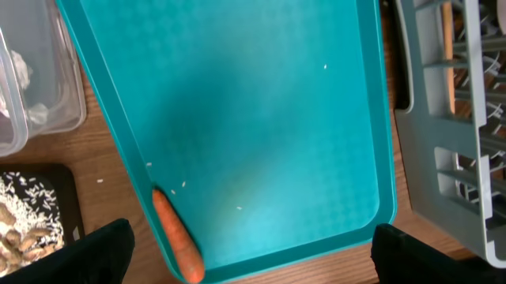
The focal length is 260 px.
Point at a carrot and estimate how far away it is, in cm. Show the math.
Pixel: (186, 255)
Edge pixels: (169, 239), (187, 231)
Span in the image = √((187 - 169)² + (239 - 231)²) = 20 px
Real span ≈ 2.3 cm
Distance = focal length × real span / span in the image = 260 × 2.3 / 20 = 29.9 cm
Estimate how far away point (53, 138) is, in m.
0.282
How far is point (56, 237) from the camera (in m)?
0.309
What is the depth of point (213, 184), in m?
0.310
